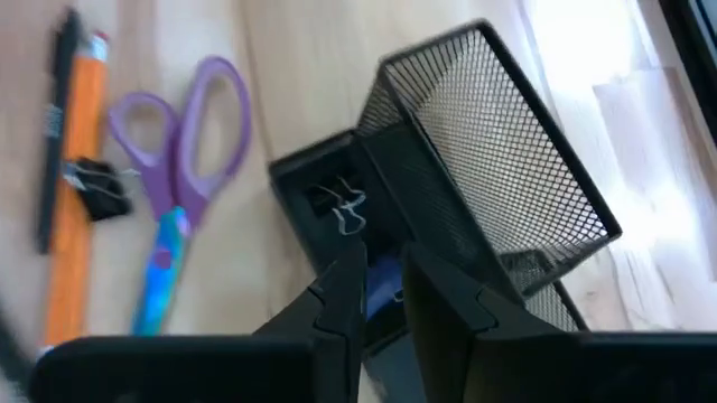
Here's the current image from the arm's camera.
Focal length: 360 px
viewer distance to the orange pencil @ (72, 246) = 18.5 cm
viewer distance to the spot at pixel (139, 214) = 19.9 cm
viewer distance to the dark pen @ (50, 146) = 19.3 cm
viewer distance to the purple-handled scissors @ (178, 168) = 19.8 cm
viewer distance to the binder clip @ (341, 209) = 21.2 cm
